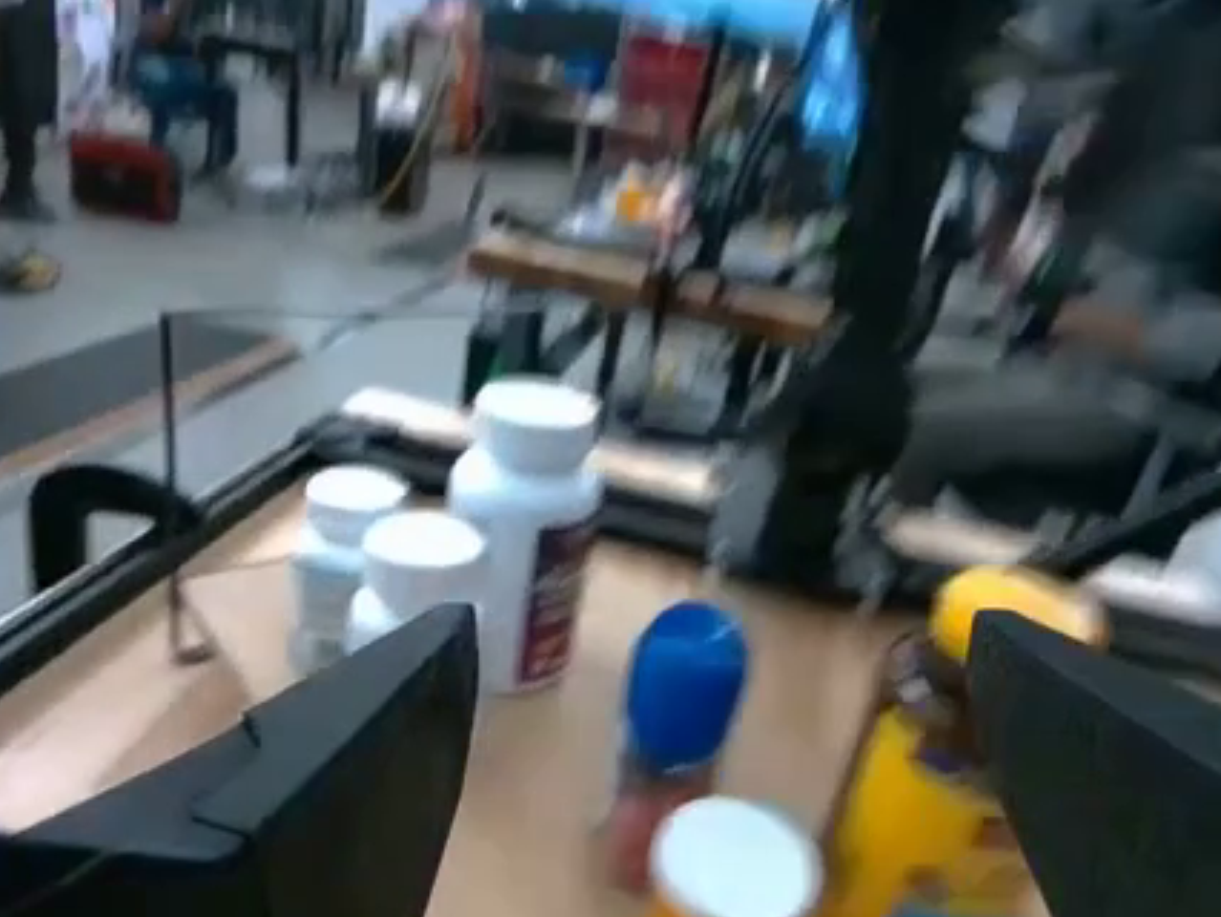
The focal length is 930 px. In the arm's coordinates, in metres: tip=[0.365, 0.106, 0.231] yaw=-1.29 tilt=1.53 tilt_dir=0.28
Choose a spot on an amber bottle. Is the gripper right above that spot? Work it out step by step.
Amber bottle: at (953, 800)
Where the gripper would land: below the image
Gap right in the image ≈ 0.110 m
Gap up in the image ≈ 0.149 m
Image right, in the arm's axes = (cos(yaw), sin(yaw)) = (cos(-1.29), sin(-1.29)) = (0.277, -0.961)
Image up, in the arm's axes = (-sin(yaw), cos(yaw)) = (0.961, 0.277)
Move = gap right · image right + gap up · image up = 0.110 · (0.277, -0.961) + 0.149 · (0.961, 0.277) = (0.174, -0.064) m
Goal = tip + move = (0.365, 0.106) + (0.174, -0.064) = (0.539, 0.042) m
Length of the move = √(0.174² + (-0.064)²) = 0.185 m
Lined up (within 0.02 m)? 0.185 ≥ 0.02, so no
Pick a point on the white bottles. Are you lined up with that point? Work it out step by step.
White bottles: at (485, 528)
Where the gripper would land: below the image
Gap right in the image ≈ -0.066 m
Gap up in the image ≈ 0.261 m
Image right, in the arm's axes = (cos(yaw), sin(yaw)) = (cos(-1.29), sin(-1.29)) = (0.277, -0.961)
Image up, in the arm's axes = (-sin(yaw), cos(yaw)) = (0.961, 0.277)
Move = gap right · image right + gap up · image up = -0.066 · (0.277, -0.961) + 0.261 · (0.961, 0.277) = (0.233, 0.136) m
Goal = tip + move = (0.365, 0.106) + (0.233, 0.136) = (0.598, 0.242) m
Length of the move = √(0.233² + 0.136²) = 0.270 m
Lined up (within 0.02 m)? 0.270 ≥ 0.02, so no
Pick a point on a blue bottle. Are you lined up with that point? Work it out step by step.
Blue bottle: at (686, 683)
Where the gripper would land: below the image
Gap right in the image ≈ 0.018 m
Gap up in the image ≈ 0.175 m
Image right, in the arm's axes = (cos(yaw), sin(yaw)) = (cos(-1.29), sin(-1.29)) = (0.277, -0.961)
Image up, in the arm's axes = (-sin(yaw), cos(yaw)) = (0.961, 0.277)
Move = gap right · image right + gap up · image up = 0.018 · (0.277, -0.961) + 0.175 · (0.961, 0.277) = (0.173, 0.031) m
Goal = tip + move = (0.365, 0.106) + (0.173, 0.031) = (0.538, 0.137) m
Length of the move = √(0.173² + 0.031²) = 0.176 m
Lined up (within 0.02 m)? 0.176 ≥ 0.02, so no
